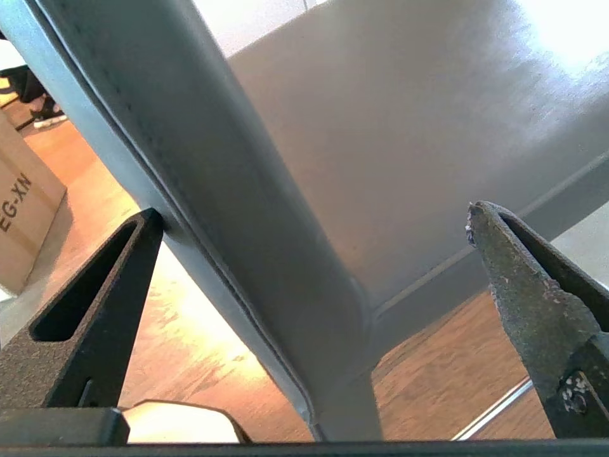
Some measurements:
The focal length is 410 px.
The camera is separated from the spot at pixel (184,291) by 39.9 inches.
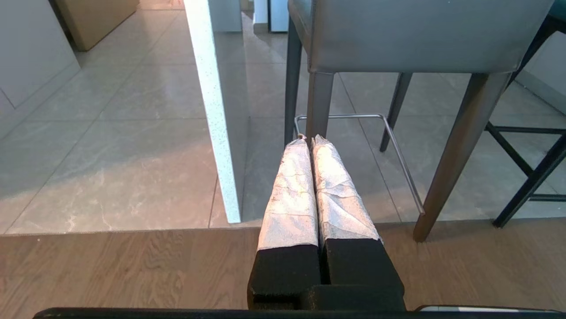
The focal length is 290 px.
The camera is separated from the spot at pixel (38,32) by 52.7 inches.
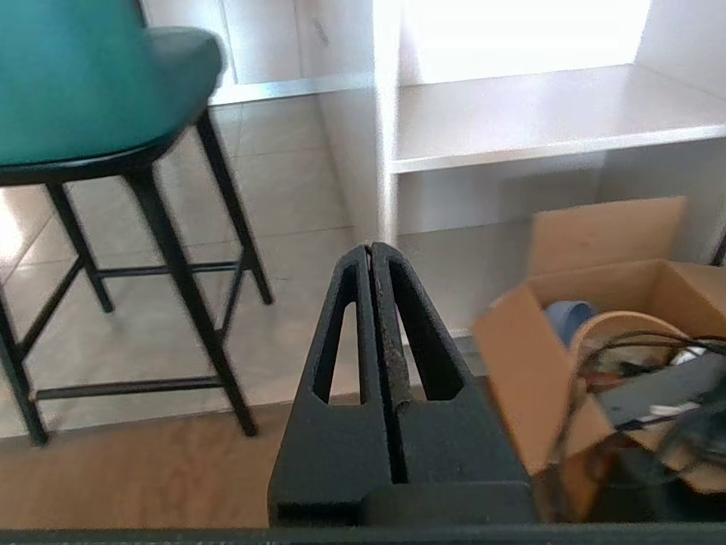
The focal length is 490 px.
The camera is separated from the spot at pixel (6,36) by 15.9 inches.
